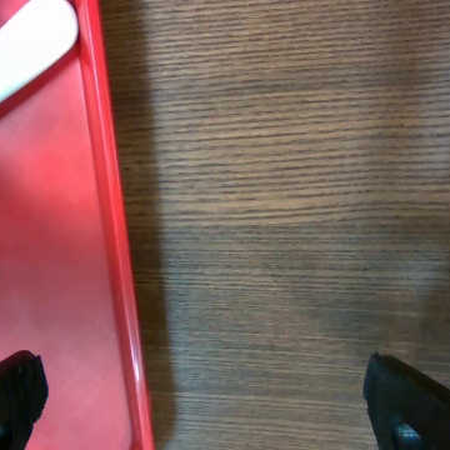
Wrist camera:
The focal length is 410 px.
- Does the end effector have to travel left to line up with the white spoon handle at (35, 38)?
- Yes
- Give the up/down error between the gripper's forward axis and the white spoon handle at (35, 38), measured in the wrist camera view.
- Up 72 millimeters
- how far do the fingers have to go forward to get to the white spoon handle at (35, 38)
- 91 millimeters
